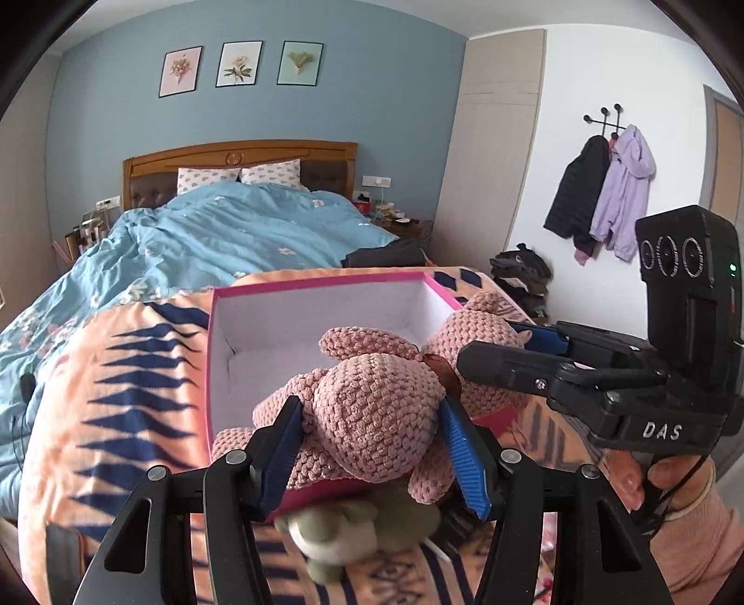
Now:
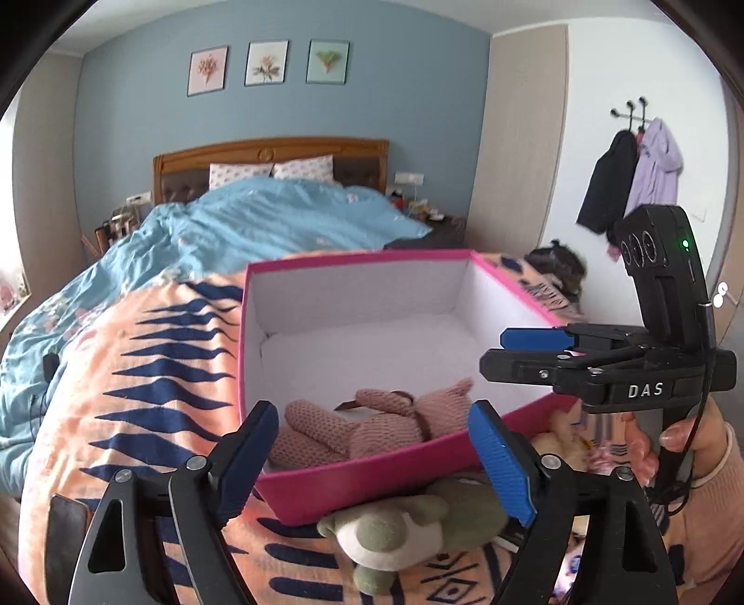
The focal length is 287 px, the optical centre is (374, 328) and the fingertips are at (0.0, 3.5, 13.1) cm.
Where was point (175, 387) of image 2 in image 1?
[146, 417]
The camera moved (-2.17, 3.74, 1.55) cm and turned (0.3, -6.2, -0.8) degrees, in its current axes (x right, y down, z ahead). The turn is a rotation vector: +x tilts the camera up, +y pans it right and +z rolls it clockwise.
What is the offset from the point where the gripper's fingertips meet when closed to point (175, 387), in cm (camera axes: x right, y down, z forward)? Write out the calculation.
Match in image 1: (146, 417)
Lens distortion: too large to triangulate
Estimated depth: about 25.6 cm
Right of the camera: about -22.0 cm
Down from the camera: about 6.6 cm
From the fingertips = (right, down, depth) - fingertips = (-22.0, 6.6, 25.6) - (0.0, 3.5, 13.1) = (-22.0, 3.1, 12.5) cm
Between the fingers? no
